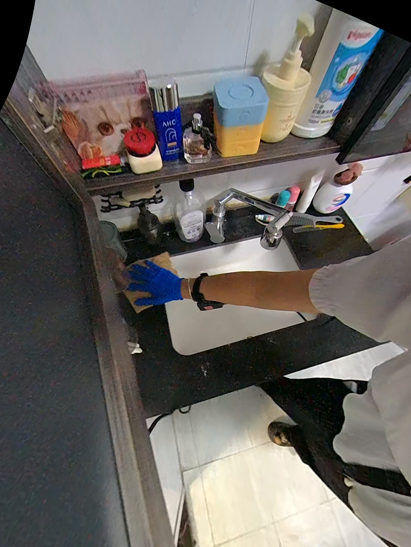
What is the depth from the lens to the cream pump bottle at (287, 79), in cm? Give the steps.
Opposite edges: (297, 19), (290, 132)
Actual size across the line of sight ≈ 19.8 cm
Apparent size = √((297 - 290)² + (132 - 19)²) = 113 px
Focal length ≈ 200 px
Depth = focal length × actual size / apparent size = 200 × 19.8 / 113 = 35.0 cm
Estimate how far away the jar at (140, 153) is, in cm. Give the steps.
Opposite edges: (135, 126), (147, 173)
Actual size across the line of sight ≈ 8.3 cm
Apparent size = √((147 - 135)² + (173 - 126)²) = 49 px
Depth = focal length × actual size / apparent size = 200 × 8.3 / 49 = 33.9 cm
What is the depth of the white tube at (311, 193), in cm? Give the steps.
Opposite edges: (321, 170), (300, 213)
Actual size across the line of sight ≈ 15.6 cm
Apparent size = √((321 - 300)² + (213 - 170)²) = 48 px
Depth = focal length × actual size / apparent size = 200 × 15.6 / 48 = 65.0 cm
